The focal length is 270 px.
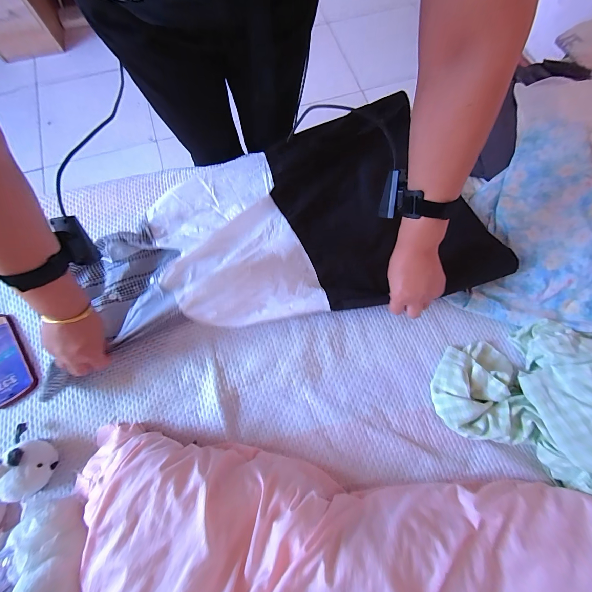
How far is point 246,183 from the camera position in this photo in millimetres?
552

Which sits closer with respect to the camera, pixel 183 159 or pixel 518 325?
pixel 518 325

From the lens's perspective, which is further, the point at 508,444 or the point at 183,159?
the point at 183,159

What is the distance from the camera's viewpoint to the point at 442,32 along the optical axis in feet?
0.784

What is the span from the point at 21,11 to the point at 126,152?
88.9 cm

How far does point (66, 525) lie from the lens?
38.8 cm

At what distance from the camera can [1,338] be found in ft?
1.712

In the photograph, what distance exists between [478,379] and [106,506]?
0.618 meters

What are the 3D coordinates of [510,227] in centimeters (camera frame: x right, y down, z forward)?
(43.0, -13.7, 53.7)

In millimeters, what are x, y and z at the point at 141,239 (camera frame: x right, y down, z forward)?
(-297, -108, 514)

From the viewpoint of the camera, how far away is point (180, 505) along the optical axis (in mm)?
355

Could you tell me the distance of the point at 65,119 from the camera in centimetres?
150.7

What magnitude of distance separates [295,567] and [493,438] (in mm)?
374

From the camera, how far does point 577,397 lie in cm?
42.3

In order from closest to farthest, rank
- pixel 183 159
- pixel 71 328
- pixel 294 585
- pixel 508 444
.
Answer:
pixel 294 585
pixel 71 328
pixel 508 444
pixel 183 159

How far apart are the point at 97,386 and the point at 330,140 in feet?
2.207

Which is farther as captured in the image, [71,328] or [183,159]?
[183,159]

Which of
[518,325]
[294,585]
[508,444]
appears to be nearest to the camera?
[294,585]

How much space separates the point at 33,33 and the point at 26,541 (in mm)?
2130

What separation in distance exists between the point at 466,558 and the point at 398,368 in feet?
0.873

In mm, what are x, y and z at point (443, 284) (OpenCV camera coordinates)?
(230, -18, 417)

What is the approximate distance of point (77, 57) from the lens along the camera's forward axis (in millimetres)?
1555

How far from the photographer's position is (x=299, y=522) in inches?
14.18
